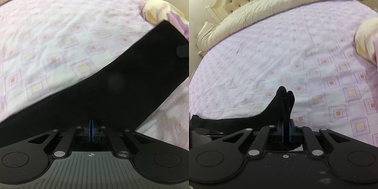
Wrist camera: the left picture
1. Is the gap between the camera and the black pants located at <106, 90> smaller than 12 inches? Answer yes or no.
Yes
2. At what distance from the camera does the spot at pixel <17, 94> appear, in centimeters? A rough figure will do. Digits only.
14
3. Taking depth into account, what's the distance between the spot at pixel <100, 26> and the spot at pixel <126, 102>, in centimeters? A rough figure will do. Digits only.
19
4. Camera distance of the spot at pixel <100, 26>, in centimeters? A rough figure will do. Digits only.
22
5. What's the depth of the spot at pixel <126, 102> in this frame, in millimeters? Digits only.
153
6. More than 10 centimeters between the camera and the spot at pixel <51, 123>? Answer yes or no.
Yes
